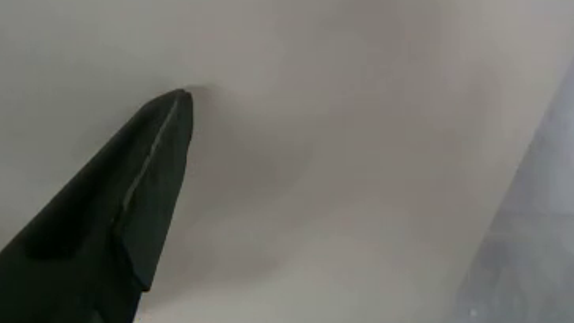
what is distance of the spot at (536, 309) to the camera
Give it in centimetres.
59 cm
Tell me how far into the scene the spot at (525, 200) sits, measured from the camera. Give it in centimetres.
62 cm
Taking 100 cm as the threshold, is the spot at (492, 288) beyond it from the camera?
nope
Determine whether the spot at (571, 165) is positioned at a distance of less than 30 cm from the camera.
nope
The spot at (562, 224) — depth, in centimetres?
59 cm
